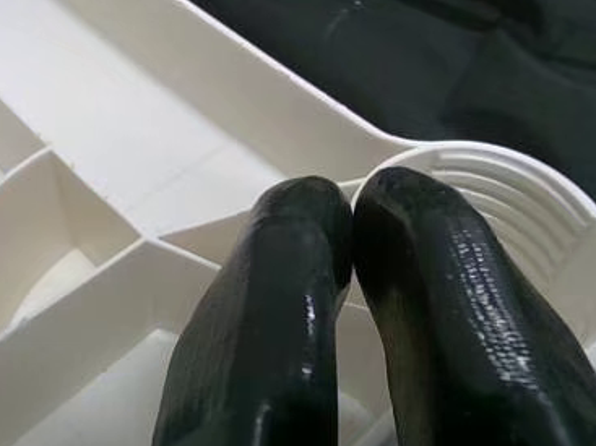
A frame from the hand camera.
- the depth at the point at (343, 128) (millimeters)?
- 149 millimetres
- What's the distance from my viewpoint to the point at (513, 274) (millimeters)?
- 70 millimetres
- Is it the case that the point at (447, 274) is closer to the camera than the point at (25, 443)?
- yes
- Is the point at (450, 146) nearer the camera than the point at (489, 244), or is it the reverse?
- the point at (489, 244)
